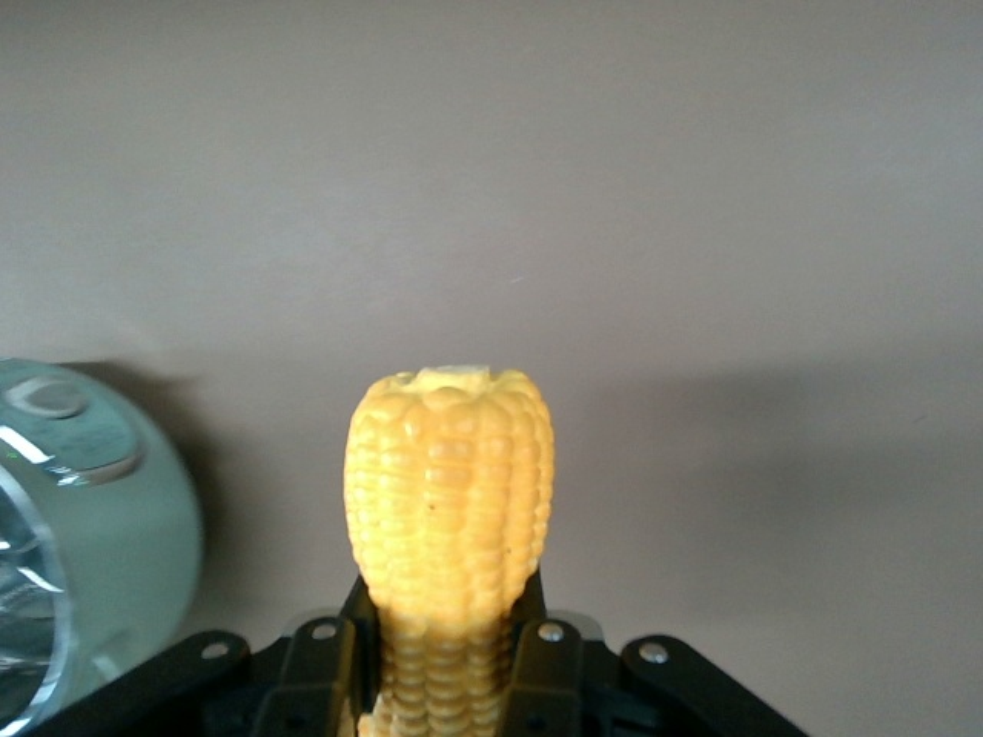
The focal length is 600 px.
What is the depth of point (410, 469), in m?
0.122
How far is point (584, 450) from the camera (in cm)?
41.1
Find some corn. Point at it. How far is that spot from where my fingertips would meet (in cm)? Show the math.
Where the fingertips would meet: at (456, 587), depth ≈ 16.4 cm
Corn: at (449, 456), depth ≈ 12.2 cm
Ahead = object depth − fingertip depth = 12.2 − 16.4 = -4.2 cm
Right of the fingertips ≈ 0.1 cm
Down from the fingertips ≈ -4.2 cm
Total distance = √(ahead² + right² + down²) = √((-4.2)² + 0.1² + (-4.2)²) = 5.9 cm
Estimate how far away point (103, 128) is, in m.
0.422
